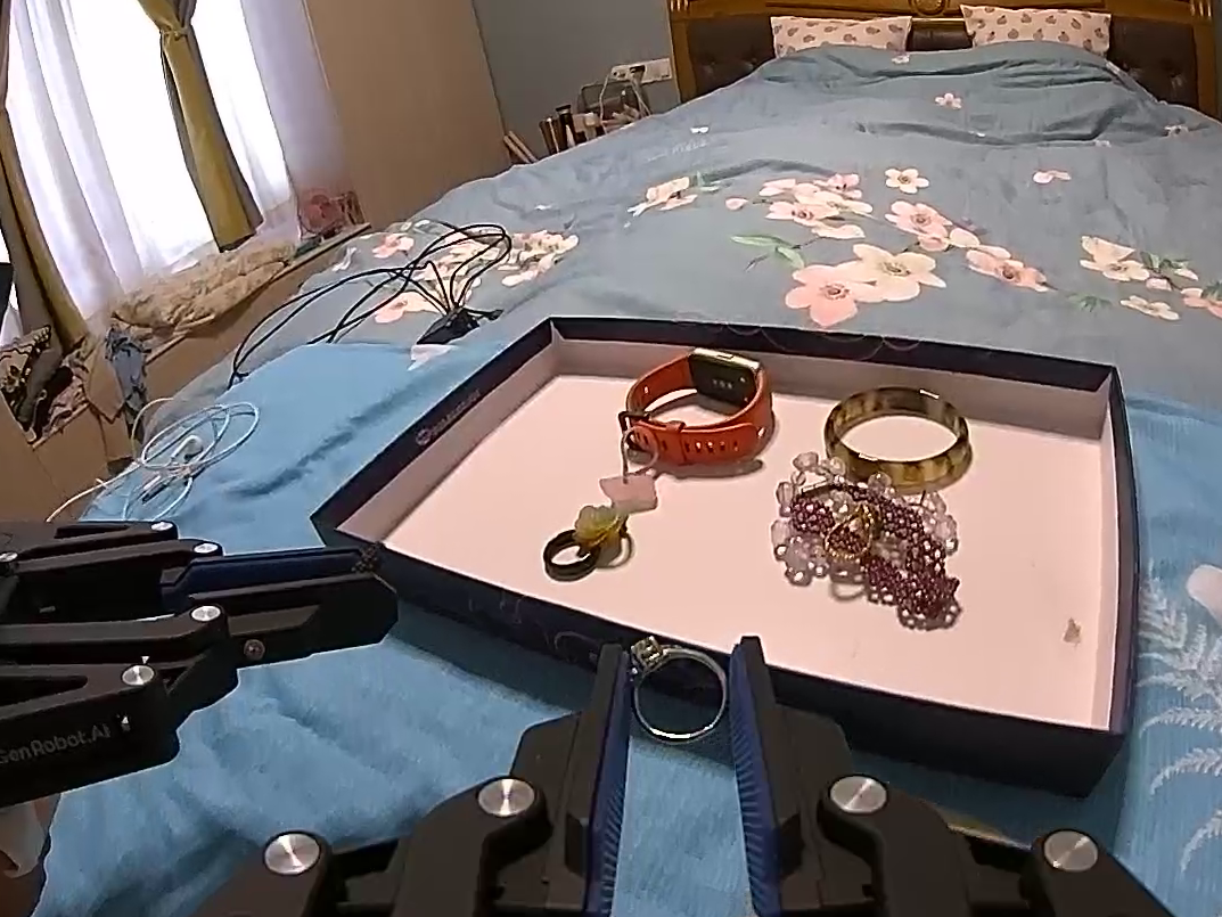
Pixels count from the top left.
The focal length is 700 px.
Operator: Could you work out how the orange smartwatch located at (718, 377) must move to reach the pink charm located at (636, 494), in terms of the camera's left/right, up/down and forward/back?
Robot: left by 0.036 m, down by 0.056 m and back by 0.044 m
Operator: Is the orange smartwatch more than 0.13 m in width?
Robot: nope
